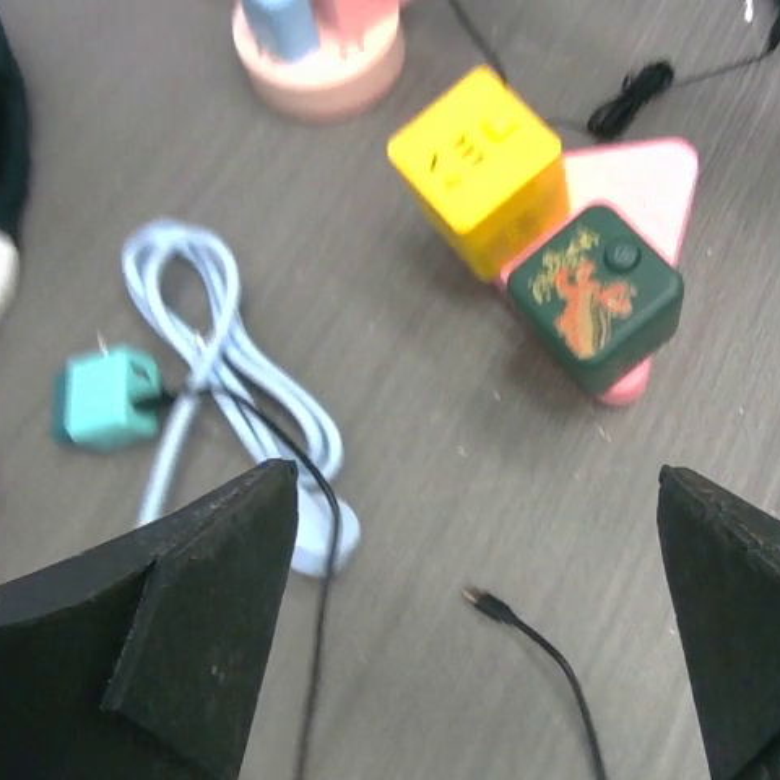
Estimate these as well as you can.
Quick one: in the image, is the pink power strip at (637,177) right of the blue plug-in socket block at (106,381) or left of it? right
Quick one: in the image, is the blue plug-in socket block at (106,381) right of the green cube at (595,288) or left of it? left
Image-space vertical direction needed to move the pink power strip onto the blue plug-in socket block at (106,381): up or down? down
